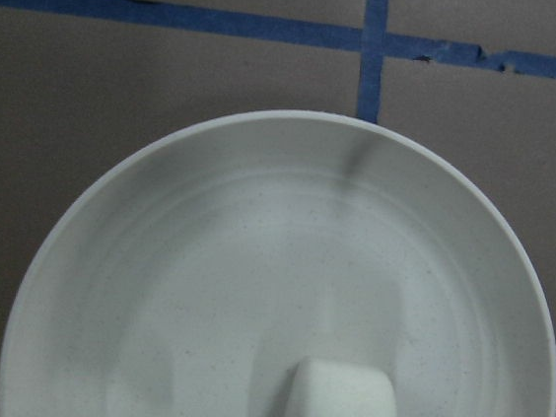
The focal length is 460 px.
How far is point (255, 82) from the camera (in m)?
0.20
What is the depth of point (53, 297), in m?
0.19
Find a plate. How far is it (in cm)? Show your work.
Location: (113, 316)
Edges: (20, 287), (540, 287)
Size in the image = 540 − 20 = 520 px
Physical size ≈ 21.2 cm
Distance from the camera = focal length × physical size ÷ size in the image = 460 × 21.2 ÷ 520 = 18.8 cm
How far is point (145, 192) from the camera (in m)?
0.19
